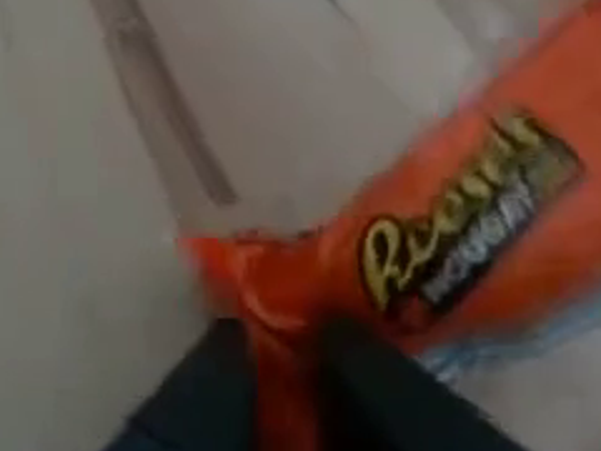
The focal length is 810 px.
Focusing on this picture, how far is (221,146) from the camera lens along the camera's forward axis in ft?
0.439

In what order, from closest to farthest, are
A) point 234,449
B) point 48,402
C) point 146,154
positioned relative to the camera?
point 234,449
point 48,402
point 146,154

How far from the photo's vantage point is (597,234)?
4.47 inches

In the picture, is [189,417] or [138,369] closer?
[189,417]

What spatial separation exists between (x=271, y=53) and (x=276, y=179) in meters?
0.029

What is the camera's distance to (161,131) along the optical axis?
132 mm

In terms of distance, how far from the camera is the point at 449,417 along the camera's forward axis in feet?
0.255

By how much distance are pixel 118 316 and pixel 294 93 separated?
54mm

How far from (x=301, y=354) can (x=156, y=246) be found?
0.030 metres

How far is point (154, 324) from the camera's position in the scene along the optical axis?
113 mm

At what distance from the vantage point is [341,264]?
0.345 feet

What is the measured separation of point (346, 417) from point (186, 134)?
0.208ft

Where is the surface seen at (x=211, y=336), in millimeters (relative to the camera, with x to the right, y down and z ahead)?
(-11, 13, 98)

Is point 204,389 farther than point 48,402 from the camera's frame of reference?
No

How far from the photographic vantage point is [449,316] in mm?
106

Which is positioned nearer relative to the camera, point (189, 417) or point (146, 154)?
point (189, 417)

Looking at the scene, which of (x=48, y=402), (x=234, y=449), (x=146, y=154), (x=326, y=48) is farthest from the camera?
(x=326, y=48)

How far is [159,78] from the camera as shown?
138mm

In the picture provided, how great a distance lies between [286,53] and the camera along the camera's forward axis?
150mm

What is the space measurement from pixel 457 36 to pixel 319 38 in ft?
0.094

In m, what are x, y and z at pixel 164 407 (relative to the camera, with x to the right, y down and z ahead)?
(-0.013, 0.017, 0.078)

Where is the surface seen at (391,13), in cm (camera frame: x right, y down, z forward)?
(1.7, -4.2, 16.3)

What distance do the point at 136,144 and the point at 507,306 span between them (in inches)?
2.40
